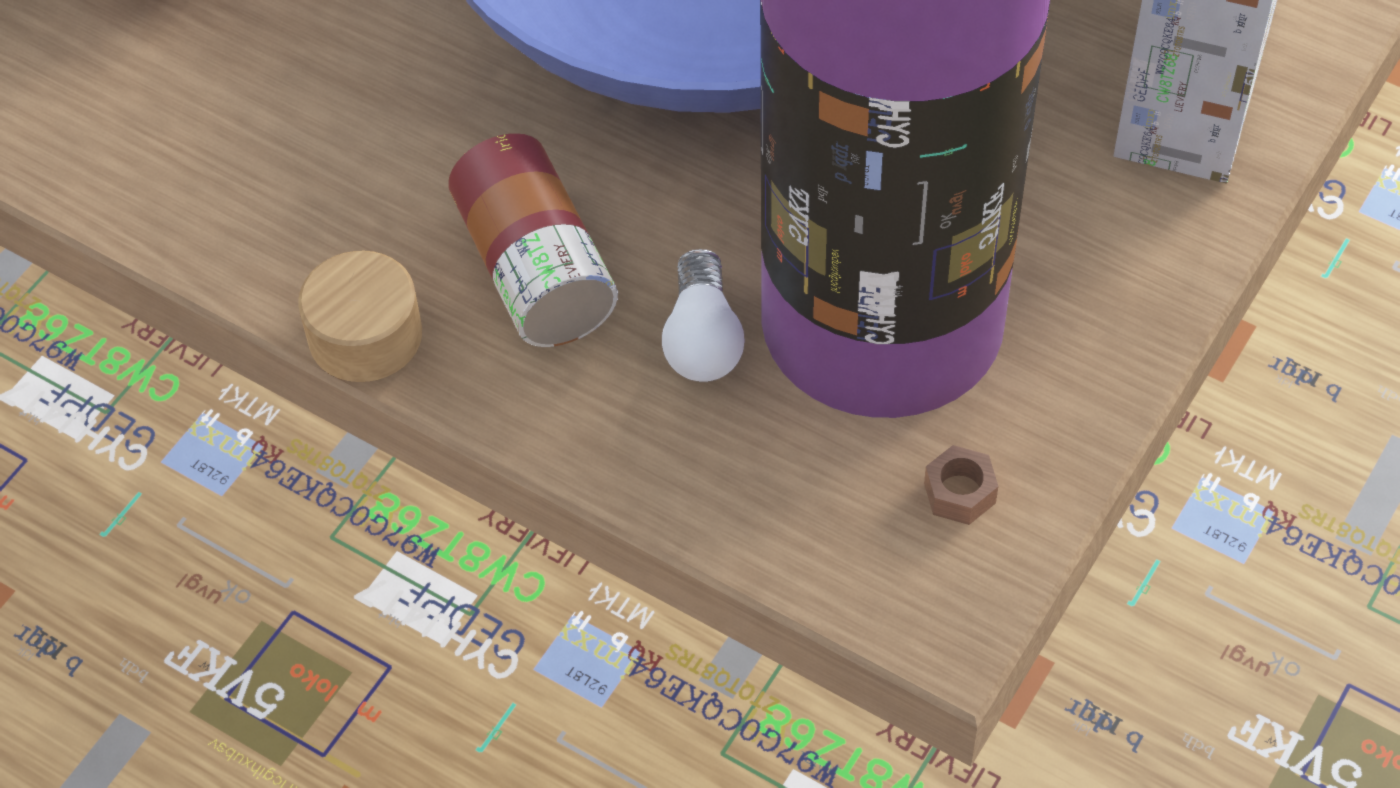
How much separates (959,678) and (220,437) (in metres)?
0.878

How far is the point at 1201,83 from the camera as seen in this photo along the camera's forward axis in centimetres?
78.0

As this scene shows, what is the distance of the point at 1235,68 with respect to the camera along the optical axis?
769 millimetres

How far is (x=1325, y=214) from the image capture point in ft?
5.221

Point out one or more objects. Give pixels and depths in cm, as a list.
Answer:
- battery [532,240]: 76.8 cm
- nut [965,467]: 75.3 cm

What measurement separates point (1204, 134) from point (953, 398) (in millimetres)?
120

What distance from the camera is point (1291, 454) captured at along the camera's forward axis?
149.6cm

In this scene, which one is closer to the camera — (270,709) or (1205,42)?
(1205,42)

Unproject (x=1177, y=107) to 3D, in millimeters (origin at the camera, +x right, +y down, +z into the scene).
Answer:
(150, -90, 792)

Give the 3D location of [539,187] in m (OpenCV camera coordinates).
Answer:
(-0.050, -0.064, 0.781)

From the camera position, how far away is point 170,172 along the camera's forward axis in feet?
2.715

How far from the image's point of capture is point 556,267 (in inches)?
30.01

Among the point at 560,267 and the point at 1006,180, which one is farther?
the point at 560,267

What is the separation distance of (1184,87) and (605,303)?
7.54 inches

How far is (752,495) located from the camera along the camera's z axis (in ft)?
2.479

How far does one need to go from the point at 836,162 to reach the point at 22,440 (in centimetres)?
96.2

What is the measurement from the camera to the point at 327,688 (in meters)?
1.426

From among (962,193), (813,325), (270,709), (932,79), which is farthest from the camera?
(270,709)
